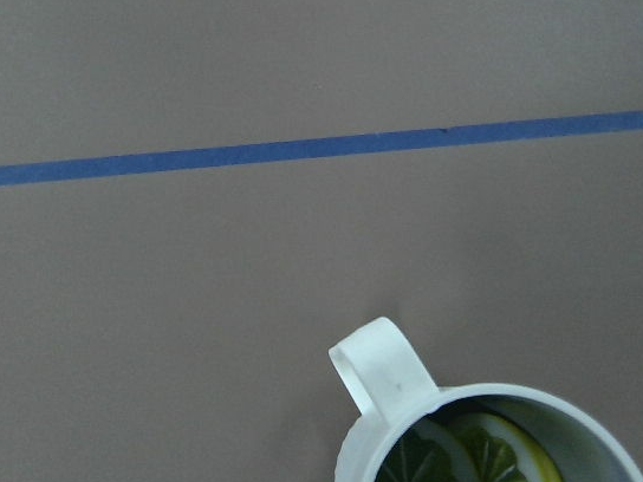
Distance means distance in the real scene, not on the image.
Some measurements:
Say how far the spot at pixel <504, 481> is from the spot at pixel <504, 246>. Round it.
10 cm or so.
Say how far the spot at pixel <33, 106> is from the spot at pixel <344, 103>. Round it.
16 cm or so.
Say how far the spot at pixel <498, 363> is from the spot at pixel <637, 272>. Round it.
8 cm or so.
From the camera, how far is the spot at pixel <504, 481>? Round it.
Around 22 cm.
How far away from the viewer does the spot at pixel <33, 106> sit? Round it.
The depth is 28 cm.
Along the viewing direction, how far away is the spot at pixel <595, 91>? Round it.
Roughly 28 cm.
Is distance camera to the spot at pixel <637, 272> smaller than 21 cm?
no
